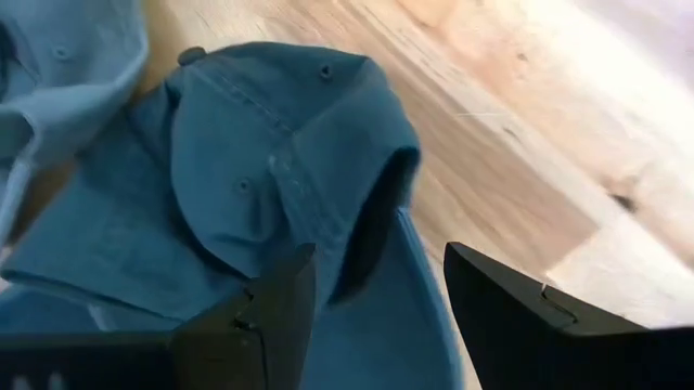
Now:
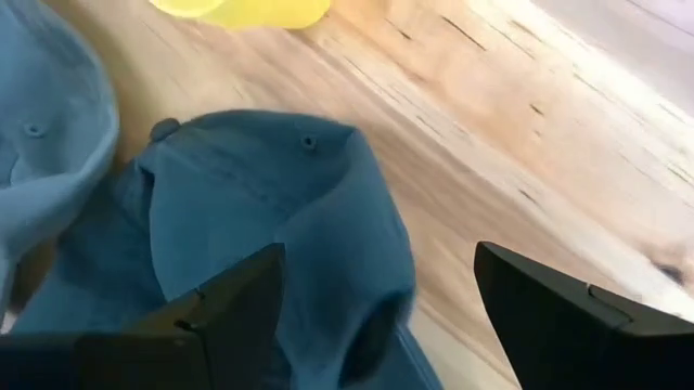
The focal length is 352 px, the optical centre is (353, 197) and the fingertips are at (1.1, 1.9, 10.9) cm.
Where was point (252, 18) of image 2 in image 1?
out of view
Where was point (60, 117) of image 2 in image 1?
[87, 43]
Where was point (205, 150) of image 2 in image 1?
[231, 74]
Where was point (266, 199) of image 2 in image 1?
[278, 126]
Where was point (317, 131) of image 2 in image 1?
[334, 60]
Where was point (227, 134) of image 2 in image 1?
[251, 63]
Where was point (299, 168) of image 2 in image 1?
[314, 95]
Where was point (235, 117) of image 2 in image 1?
[260, 49]
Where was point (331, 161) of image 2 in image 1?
[344, 87]
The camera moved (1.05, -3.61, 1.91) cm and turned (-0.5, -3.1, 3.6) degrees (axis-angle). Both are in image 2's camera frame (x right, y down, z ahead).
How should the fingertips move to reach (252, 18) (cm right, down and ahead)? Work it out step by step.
In image 1: out of view, so can't triangulate
Depth by eye ≈ 10.9 cm
Right of the camera = (x - centre x) × depth / focal length = (252 - 353) × 10.9 / 352 = -3.1 cm
Down from the camera = (y - centre y) × depth / focal length = (18 - 197) × 10.9 / 352 = -5.5 cm
Offset = (right, down, depth) - fingertips = (-3.1, -5.5, 10.9) - (1.1, 1.9, 10.9) = (-4.2, -7.4, 0.0) cm
Between the fingers? no
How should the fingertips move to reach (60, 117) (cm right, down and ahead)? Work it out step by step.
In image 1: (87, 43)
Lens distortion: small
With the camera's turn undone = (87, 43) rotated by (0.5, 3.1, -3.6) degrees = (106, 61)
Disparity in y = 61 - 117 = -56 px
Pixels from centre = 61 - 197 = -136 px
Depth = (focal length × move down - pixels from centre × move ahead) / disparity = (352 × (-3.61) - (-136) × 1.91) / (-56) = (-1270.72 - (-259.76)) / (-56) = -1010.96 / (-56) = 18.1 cm
Right of the camera ≈ -15.3 cm
Down from the camera ≈ -4.1 cm
Offset = (right, down, depth) - fingertips = (-15.3, -4.1, 18.1) - (1.1, 1.9, 10.9) = (-16.4, -6.0, 7.2) cm
Between the fingers? no
